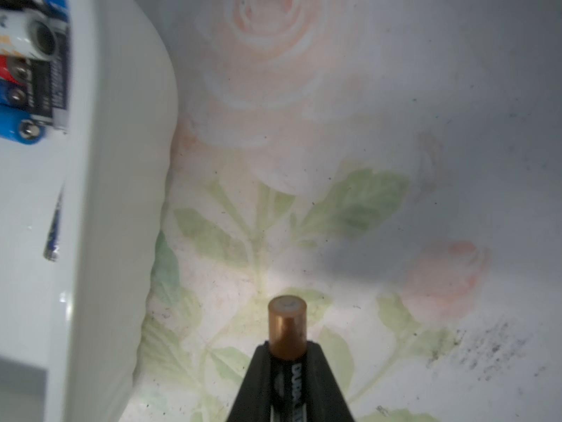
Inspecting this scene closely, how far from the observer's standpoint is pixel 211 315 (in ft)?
0.445

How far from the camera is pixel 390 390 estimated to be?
140mm

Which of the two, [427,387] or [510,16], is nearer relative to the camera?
[510,16]

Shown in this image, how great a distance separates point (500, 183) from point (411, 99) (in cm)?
6.0

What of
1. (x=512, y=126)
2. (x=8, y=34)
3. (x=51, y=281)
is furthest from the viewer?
(x=51, y=281)

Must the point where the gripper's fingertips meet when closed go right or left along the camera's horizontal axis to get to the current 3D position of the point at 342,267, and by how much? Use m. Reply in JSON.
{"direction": "right", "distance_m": 0.033}

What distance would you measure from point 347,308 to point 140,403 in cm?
14.4

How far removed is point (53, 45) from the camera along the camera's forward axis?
101 millimetres

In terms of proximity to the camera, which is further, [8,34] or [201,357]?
[201,357]

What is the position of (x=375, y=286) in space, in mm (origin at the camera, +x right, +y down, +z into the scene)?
(51, 38, 128)

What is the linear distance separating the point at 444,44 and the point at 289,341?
135mm

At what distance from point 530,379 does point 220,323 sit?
18.3 centimetres

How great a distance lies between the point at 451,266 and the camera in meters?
0.125

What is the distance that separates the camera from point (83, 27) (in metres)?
0.052

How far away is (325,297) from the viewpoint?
131 millimetres

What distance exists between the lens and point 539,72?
0.354ft

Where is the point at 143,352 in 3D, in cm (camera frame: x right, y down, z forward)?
(-8.4, 8.0, 14.2)

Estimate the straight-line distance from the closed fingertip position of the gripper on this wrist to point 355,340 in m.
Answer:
0.061

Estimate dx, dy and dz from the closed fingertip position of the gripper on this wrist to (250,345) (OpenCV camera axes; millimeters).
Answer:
(-19, 21, 44)

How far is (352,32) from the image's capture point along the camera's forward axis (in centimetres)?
10.8

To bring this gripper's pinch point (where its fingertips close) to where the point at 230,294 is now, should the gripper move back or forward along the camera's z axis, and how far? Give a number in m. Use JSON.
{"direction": "forward", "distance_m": 0.039}

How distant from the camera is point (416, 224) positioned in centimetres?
12.2

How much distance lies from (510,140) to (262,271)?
5.33 inches

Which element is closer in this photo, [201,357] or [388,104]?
[388,104]

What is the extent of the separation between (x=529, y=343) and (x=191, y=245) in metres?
0.195

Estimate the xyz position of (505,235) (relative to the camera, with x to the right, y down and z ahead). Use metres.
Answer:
(0.115, 0.012, 0.121)

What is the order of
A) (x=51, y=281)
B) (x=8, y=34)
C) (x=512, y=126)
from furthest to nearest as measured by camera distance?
(x=51, y=281), (x=512, y=126), (x=8, y=34)
